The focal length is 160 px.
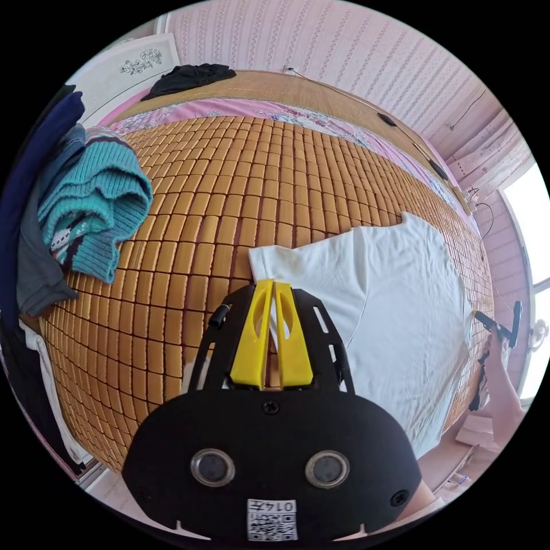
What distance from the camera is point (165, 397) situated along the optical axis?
12.3 centimetres

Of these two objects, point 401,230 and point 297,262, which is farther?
point 401,230

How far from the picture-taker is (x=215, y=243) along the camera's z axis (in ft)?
0.555

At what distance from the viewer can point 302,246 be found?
19.0cm

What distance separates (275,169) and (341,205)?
116 mm

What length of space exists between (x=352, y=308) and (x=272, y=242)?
126 millimetres

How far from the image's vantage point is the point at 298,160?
0.759 ft

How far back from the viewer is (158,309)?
5.66 inches

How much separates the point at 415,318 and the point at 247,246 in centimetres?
28.3

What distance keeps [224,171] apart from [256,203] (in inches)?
3.18

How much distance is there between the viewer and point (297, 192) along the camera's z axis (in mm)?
210

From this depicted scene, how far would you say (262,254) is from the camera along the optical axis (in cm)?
17.4

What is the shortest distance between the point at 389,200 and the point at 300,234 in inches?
8.91

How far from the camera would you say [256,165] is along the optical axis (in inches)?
8.24

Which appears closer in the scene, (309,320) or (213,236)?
(309,320)

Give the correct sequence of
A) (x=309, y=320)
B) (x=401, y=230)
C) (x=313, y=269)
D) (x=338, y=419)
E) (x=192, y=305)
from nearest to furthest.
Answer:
(x=338, y=419) < (x=309, y=320) < (x=192, y=305) < (x=313, y=269) < (x=401, y=230)

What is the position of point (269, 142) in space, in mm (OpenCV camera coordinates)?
(-15, -256, 234)

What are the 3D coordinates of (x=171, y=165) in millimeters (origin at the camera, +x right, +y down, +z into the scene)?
(-175, -189, 188)

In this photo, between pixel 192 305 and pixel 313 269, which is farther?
pixel 313 269

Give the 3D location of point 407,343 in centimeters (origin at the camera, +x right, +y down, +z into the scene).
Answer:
(20.3, 9.8, 19.2)

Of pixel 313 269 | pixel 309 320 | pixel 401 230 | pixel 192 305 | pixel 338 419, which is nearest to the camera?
pixel 338 419

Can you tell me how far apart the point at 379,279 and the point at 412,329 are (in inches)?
4.27

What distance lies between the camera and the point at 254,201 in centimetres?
19.1
